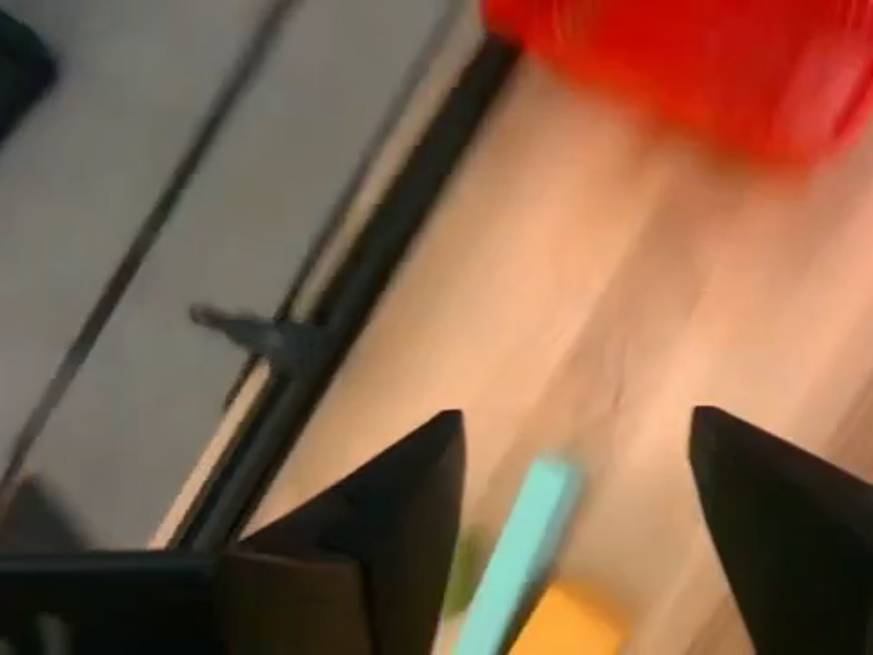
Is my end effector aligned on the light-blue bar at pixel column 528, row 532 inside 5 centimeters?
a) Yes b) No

b)

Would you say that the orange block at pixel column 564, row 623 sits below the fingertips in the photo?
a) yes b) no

a)

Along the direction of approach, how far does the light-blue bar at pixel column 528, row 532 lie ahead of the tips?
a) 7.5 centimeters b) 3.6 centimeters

a)

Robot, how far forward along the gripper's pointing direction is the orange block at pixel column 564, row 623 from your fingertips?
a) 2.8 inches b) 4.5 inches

a)

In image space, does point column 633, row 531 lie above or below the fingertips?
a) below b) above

a)

